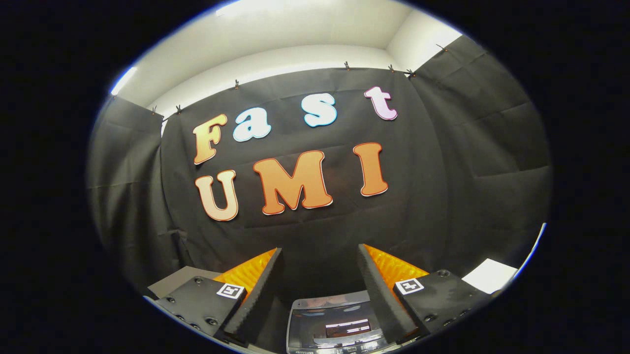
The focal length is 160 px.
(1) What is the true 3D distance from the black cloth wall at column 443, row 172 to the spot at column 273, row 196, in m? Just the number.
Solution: 1.15
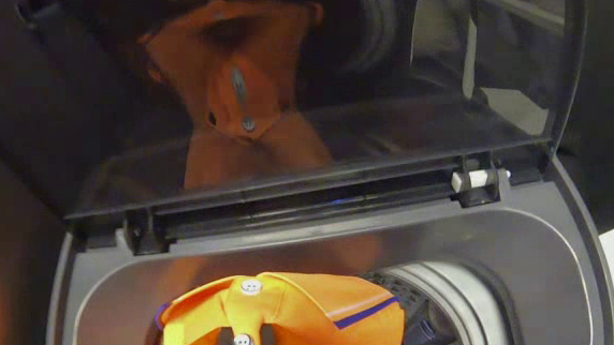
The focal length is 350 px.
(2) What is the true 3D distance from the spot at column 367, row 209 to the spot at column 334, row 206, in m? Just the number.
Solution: 0.02
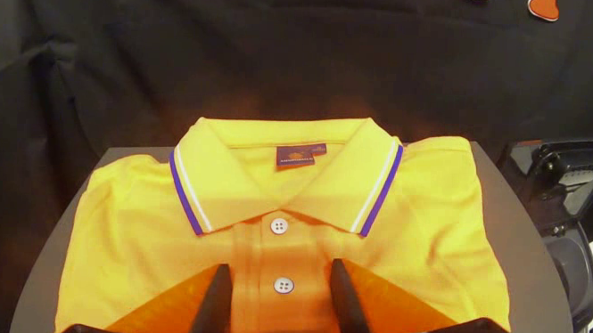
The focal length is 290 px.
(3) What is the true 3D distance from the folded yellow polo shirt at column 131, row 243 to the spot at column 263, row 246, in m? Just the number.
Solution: 0.09
